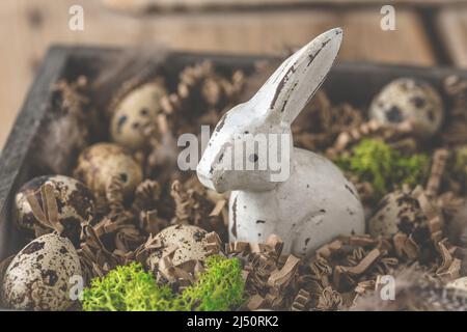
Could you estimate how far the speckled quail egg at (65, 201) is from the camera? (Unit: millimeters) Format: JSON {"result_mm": 587}
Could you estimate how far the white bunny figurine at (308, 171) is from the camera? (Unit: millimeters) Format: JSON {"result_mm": 574}
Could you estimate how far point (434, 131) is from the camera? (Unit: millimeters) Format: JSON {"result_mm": 686}
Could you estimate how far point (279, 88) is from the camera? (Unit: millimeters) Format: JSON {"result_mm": 545}
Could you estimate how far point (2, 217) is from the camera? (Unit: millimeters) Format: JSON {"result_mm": 580}
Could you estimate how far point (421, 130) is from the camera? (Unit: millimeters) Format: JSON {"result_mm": 680}
